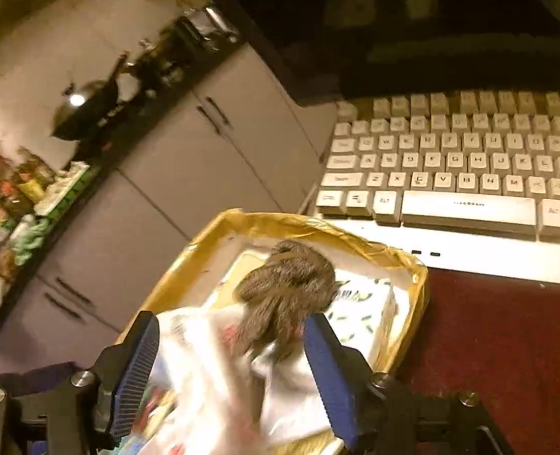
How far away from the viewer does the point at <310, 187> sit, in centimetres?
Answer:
about 149.8 cm
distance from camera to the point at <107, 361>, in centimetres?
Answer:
about 7.5 cm
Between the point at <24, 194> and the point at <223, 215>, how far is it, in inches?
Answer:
about 39.0 in
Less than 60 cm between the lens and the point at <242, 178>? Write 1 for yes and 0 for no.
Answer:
0
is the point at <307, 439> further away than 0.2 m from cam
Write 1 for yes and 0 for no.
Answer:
0
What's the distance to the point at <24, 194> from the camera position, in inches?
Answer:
about 32.2 in
